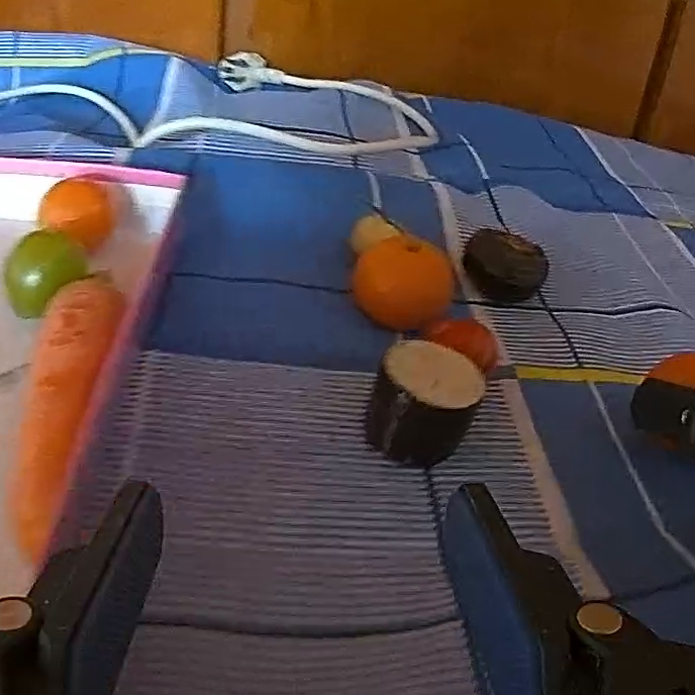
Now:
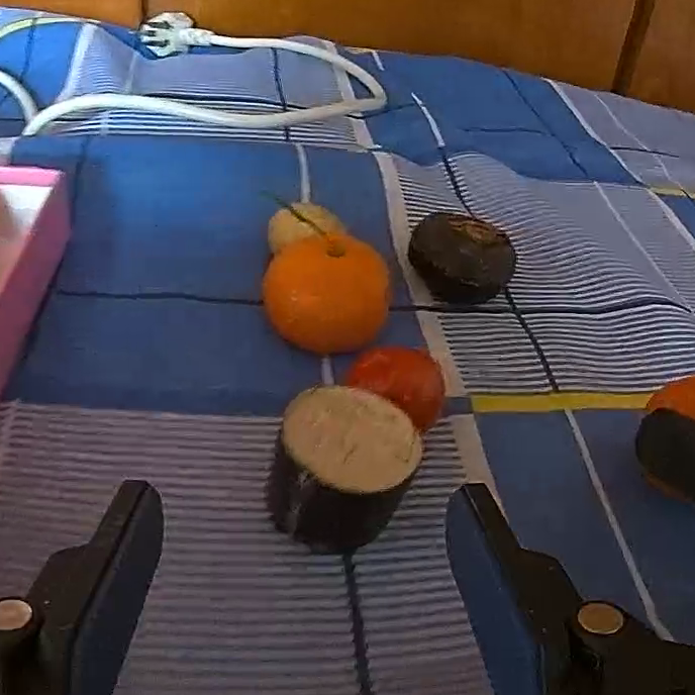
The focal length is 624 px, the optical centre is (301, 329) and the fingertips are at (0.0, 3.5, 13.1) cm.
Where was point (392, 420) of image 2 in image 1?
[464, 366]
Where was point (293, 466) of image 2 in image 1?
[394, 389]
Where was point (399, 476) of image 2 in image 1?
[473, 400]
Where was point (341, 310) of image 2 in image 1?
[416, 294]
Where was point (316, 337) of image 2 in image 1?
[394, 316]
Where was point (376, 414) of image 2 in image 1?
[452, 360]
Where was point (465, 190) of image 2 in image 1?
[505, 215]
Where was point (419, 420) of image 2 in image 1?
[483, 369]
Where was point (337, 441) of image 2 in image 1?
[426, 374]
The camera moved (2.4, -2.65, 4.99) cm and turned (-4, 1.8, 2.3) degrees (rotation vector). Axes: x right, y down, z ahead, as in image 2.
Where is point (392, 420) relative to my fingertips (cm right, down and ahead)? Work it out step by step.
Same point in image 1: (464, 366)
Lens distortion: small
Corrected for the turn = (464, 366) rotated by (4, -1.8, -2.3) degrees = (443, 316)
Disparity in y = 316 - 420 = -104 px
Pixels from centre = 316 - 329 = -13 px
Depth = (focal length × move down - pixels from centre × move ahead) / disparity = (624 × (-2.65) - (-13) × 4.99) / (-104) = (-1653.6 - (-64.87)) / (-104) = -1588.73 / (-104) = 15.3 cm
Right of the camera = (x - centre x) × depth / focal length = (392 - 301) × 15.3 / 624 = 2.2 cm
Down from the camera = (y - centre y) × depth / focal length = (420 - 329) × 15.3 / 624 = 2.2 cm
From the fingertips = (right, down, depth) - fingertips = (2.2, 2.2, 15.3) - (0.0, 3.5, 13.1) = (2.2, -1.3, 2.2) cm
Between the fingers? no
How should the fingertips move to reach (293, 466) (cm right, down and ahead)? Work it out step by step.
Same point in image 1: (394, 389)
Lens distortion: small
Corrected for the turn = (394, 389) rotated by (4, -1.8, -2.3) degrees = (375, 342)
Disparity in y = 342 - 466 = -124 px
Pixels from centre = 342 - 329 = 13 px
Depth = (focal length × move down - pixels from centre × move ahead) / disparity = (624 × (-2.65) - 13 × 4.99) / (-124) = (-1653.6 - 64.87) / (-124) = -1718.47 / (-124) = 13.9 cm
Right of the camera = (x - centre x) × depth / focal length = (293 - 301) × 13.9 / 624 = -0.2 cm
Down from the camera = (y - centre y) × depth / focal length = (466 - 329) × 13.9 / 624 = 3.1 cm
From the fingertips = (right, down, depth) - fingertips = (-0.2, 3.1, 13.9) - (0.0, 3.5, 13.1) = (-0.2, -0.4, 0.8) cm
Between the fingers? maybe
